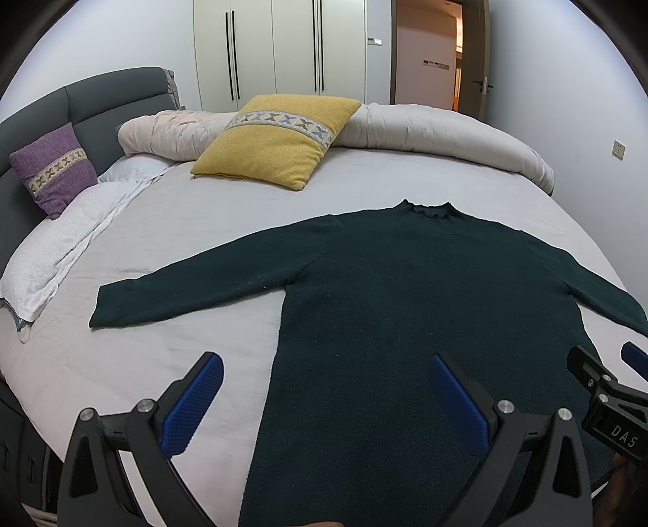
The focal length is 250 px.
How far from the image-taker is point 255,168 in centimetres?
55.6

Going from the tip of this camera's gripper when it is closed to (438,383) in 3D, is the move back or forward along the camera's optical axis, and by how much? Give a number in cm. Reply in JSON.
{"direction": "back", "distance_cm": 3.4}

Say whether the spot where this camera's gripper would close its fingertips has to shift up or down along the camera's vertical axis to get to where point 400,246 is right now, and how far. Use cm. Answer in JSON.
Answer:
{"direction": "up", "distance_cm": 8.3}

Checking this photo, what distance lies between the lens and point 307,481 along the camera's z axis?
0.145 meters

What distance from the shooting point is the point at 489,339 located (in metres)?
0.232

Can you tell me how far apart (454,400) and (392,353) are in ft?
0.517

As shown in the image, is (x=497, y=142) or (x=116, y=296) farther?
(x=497, y=142)

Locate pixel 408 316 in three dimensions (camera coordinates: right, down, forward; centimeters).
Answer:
(9.5, 4.2, 26.5)

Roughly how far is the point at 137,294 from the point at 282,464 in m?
0.312

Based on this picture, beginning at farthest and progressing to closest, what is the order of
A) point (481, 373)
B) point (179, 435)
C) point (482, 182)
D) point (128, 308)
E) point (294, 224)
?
point (482, 182), point (294, 224), point (128, 308), point (481, 373), point (179, 435)

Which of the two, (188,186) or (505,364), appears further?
(188,186)

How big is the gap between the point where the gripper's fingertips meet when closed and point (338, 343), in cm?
12.1

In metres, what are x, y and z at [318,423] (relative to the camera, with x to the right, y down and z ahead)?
(-0.005, 0.122, 0.184)

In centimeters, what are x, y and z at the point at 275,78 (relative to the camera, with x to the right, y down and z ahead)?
(-43.1, -179.6, 165.3)

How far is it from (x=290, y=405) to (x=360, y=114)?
822 millimetres

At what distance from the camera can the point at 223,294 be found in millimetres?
297

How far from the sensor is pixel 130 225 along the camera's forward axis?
0.496m

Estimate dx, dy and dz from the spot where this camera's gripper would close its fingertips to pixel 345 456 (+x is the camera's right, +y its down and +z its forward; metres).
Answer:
(0.017, 0.107, 0.030)

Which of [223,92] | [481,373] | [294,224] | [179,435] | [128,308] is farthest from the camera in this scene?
[223,92]

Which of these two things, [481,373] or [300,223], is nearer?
[481,373]

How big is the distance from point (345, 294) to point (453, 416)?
21.9 centimetres

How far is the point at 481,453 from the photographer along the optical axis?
0.174 ft

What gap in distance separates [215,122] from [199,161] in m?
0.266

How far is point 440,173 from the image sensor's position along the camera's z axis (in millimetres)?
601

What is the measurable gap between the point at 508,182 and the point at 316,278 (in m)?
0.741

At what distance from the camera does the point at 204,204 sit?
1.704ft

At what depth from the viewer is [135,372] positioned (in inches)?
8.81
